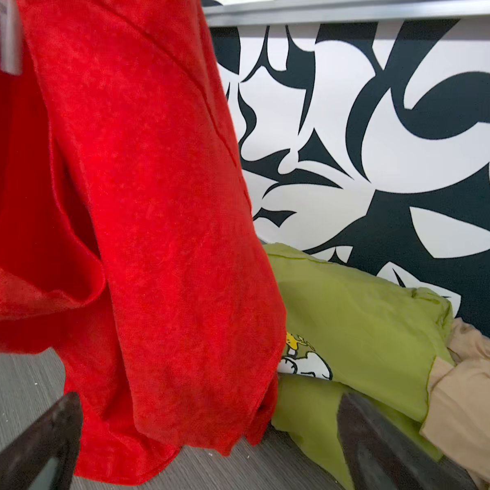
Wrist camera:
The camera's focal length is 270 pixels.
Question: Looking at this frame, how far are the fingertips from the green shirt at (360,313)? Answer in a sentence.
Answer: From the end effector fingertips to the green shirt at (360,313) it is 13.7 in.

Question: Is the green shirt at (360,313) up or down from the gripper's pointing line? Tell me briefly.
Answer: The gripper should go down.

